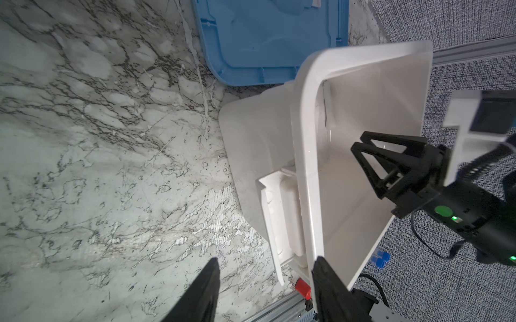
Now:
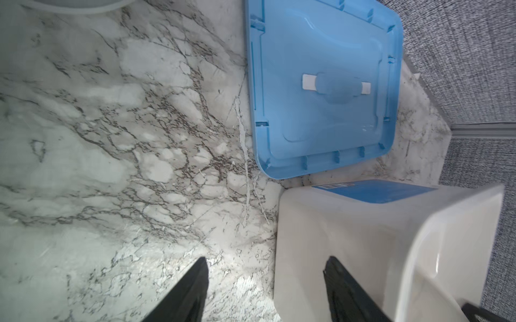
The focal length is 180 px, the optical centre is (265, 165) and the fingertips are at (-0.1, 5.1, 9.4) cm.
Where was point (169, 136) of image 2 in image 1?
[97, 21]
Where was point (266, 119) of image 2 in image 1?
[212, 17]
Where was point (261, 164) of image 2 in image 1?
[215, 69]
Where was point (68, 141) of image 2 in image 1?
out of view
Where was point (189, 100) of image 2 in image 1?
out of view
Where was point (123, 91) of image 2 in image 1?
out of view
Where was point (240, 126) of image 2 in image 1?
[184, 23]
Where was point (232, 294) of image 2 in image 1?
[205, 207]
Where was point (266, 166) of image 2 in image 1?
[220, 71]
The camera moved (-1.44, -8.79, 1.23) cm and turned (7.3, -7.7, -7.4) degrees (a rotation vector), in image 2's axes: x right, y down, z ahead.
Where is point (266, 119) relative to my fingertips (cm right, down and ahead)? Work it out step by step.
In image 1: (212, 17)
Lens distortion: small, but non-square pixels can throw off triangulation
Estimated depth: about 23.1 cm
Right of the camera: about 0.1 cm
Down from the camera: about -5.5 cm
From the fingertips = (right, down, depth) - fingertips = (0.1, -5.5, 23.1) - (-0.1, 5.1, 9.4) = (0.2, -10.6, 13.7) cm
Between the fingers? no
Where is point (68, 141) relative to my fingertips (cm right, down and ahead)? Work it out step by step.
In image 1: out of view, so can't triangulate
Estimated depth: about 14.8 cm
Right of the camera: about -16.3 cm
Down from the camera: about -1.8 cm
From the fingertips = (right, down, depth) - fingertips = (-16.3, -1.8, 14.8) - (-0.1, 5.1, 9.4) = (-16.2, -6.9, 5.4) cm
Between the fingers? no
